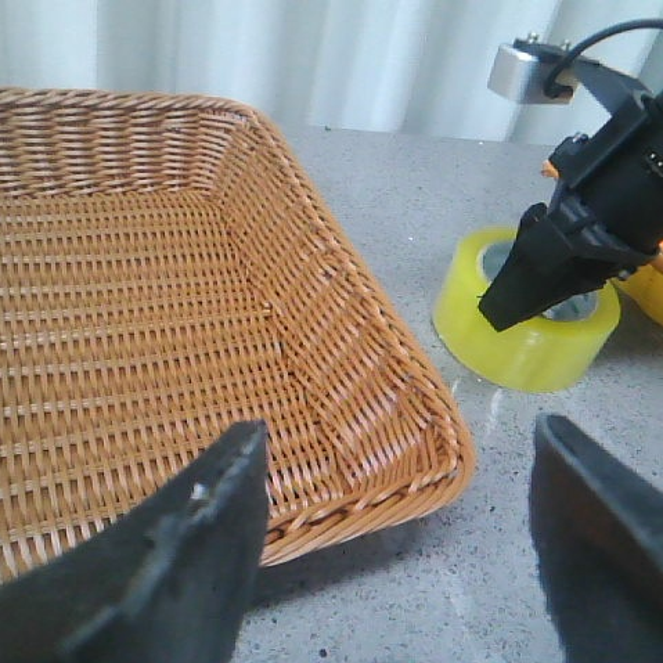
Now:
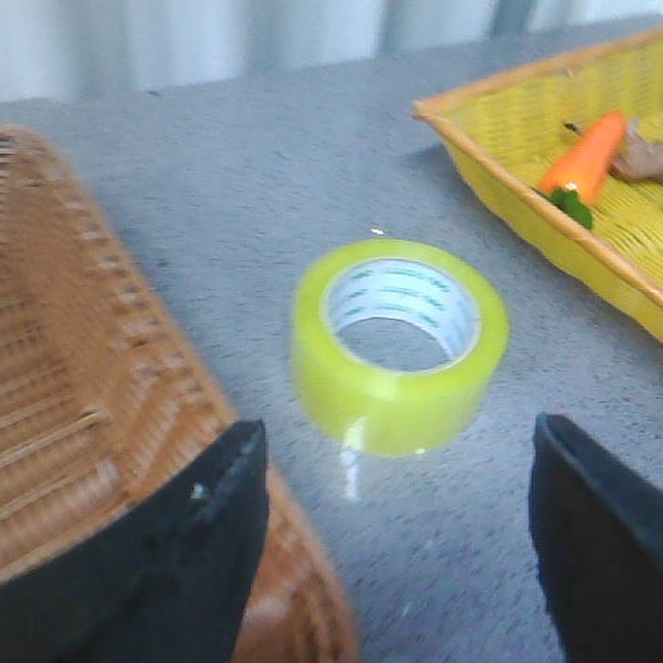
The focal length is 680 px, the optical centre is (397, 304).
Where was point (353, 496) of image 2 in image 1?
hidden
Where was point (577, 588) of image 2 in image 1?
on the gripper
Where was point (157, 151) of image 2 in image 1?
[327, 166]
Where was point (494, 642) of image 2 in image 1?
hidden
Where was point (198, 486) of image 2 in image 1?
on the gripper
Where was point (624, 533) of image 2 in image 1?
on the gripper
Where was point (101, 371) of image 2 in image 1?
[284, 275]
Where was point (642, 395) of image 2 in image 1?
out of view
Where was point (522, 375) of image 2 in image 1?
[608, 384]
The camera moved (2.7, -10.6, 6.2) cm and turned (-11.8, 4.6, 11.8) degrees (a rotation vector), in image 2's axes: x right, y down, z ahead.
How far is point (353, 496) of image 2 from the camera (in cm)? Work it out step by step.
Match in image 1: hidden, so can't triangulate
Depth by eye: about 32.2 cm
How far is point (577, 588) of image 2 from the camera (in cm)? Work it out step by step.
Match in image 1: it moves with the camera, so can't triangulate
Depth by eye: about 9.3 cm
